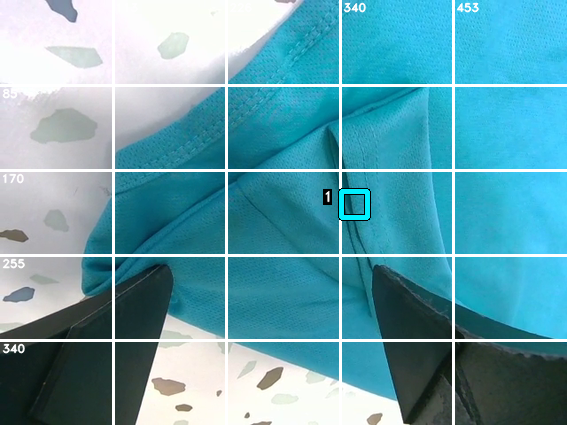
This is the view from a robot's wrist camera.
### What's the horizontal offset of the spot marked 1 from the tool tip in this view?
right: 3.9 centimetres

